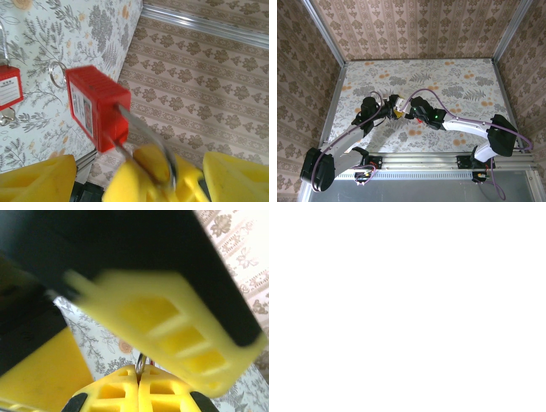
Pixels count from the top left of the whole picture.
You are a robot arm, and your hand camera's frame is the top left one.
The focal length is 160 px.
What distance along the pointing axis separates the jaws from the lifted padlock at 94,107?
0.009 m
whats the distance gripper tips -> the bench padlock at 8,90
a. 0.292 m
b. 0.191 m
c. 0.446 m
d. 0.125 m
b. 0.191 m
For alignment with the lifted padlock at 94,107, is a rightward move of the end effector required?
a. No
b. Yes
a. No
